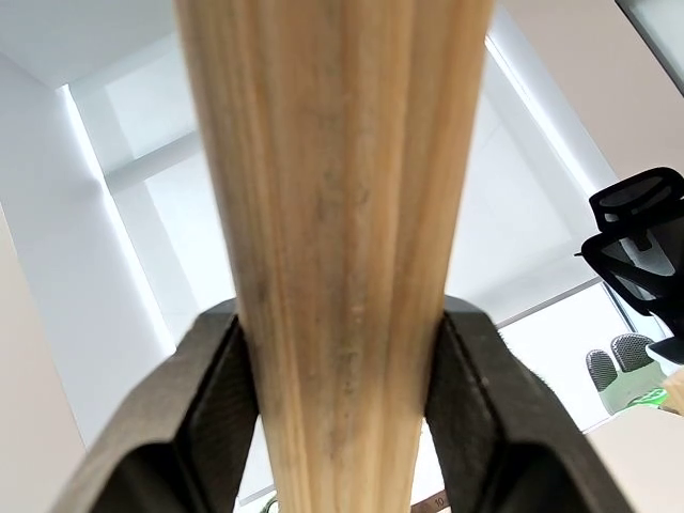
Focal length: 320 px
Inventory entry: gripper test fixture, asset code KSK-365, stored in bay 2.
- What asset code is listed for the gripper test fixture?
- The asset code listed is KSK-365.
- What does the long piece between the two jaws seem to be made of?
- Light, grainy wood
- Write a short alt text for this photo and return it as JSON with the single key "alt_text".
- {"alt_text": "A pale wooden bar between two dark gripper jaws, with bright white surfaces and a black item behind."}
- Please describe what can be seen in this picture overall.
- A light-coloured wooden bar runs down the middle of the view, between two dark gripper jaws. Behind it are bright white panels or surfaces with glowing strips of light, seen at a tilt. At the right are a black framed object and a pair of grey and pale green items that look like gloves.
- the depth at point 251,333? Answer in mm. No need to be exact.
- About 71 mm.
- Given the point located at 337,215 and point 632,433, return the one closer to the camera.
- The point located at 337,215.
